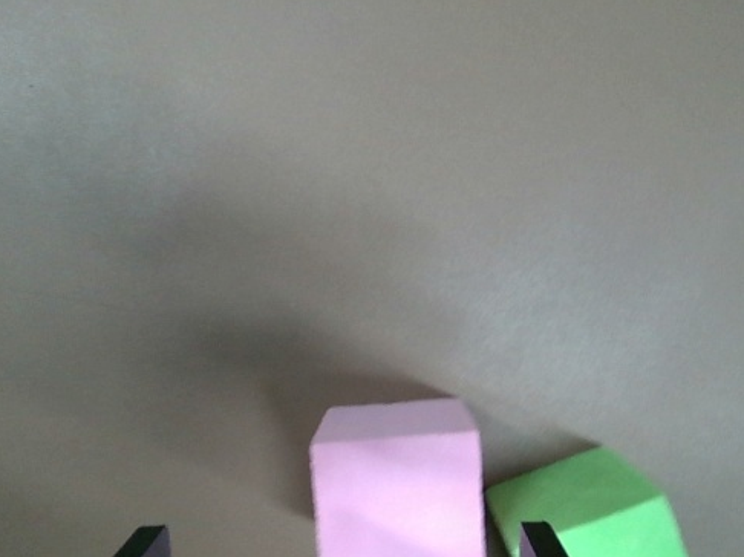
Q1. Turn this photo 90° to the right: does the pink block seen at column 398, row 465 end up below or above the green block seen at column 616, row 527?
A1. Above

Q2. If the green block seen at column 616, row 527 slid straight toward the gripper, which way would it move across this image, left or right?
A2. Left

